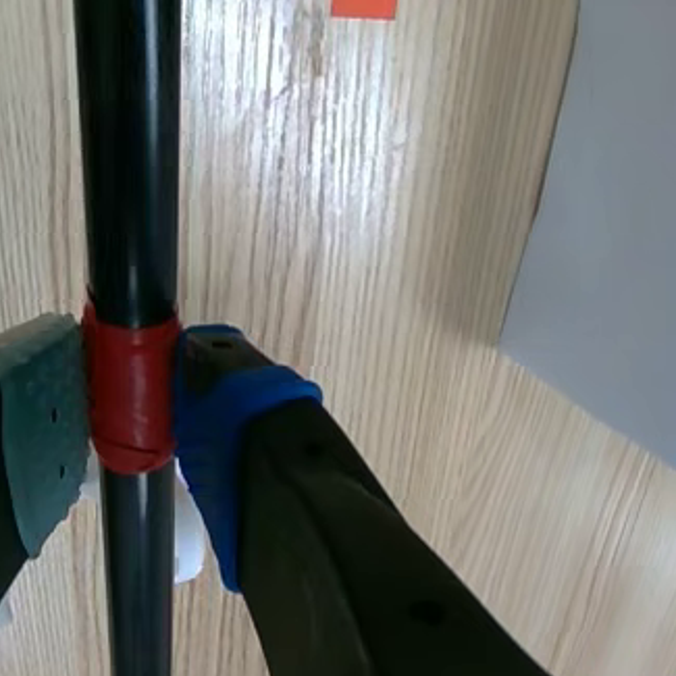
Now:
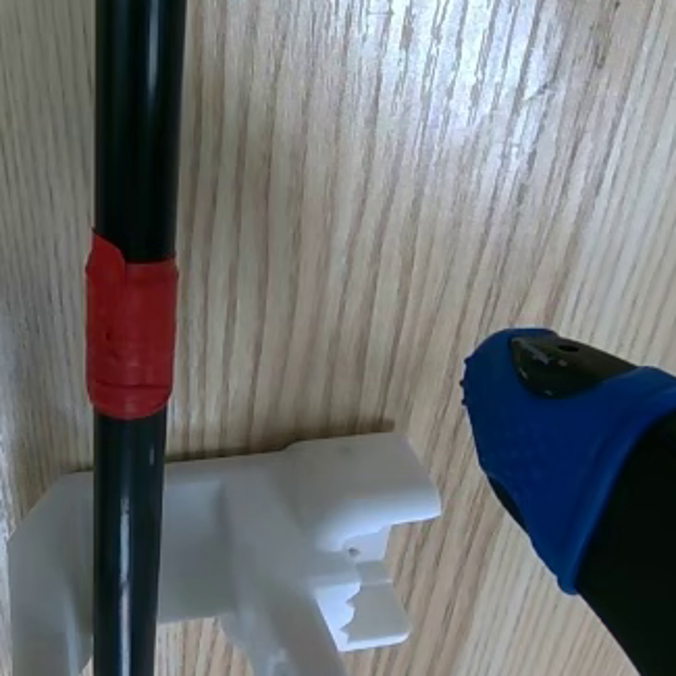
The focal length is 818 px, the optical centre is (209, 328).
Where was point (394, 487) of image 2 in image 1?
hidden
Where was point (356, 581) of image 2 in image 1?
hidden
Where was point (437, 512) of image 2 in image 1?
hidden
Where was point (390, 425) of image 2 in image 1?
hidden
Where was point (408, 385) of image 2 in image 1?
[222, 309]
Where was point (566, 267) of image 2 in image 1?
[320, 214]
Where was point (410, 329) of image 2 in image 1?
[217, 265]
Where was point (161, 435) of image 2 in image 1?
moved
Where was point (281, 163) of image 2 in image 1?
hidden
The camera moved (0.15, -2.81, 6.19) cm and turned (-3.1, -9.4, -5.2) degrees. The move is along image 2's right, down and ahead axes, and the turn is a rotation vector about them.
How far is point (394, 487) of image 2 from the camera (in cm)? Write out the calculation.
Match in image 1: hidden, so can't triangulate
Estimated depth ≈ 15.8 cm
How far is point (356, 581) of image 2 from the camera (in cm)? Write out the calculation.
Match in image 1: hidden, so can't triangulate
Estimated depth ≈ 15.7 cm
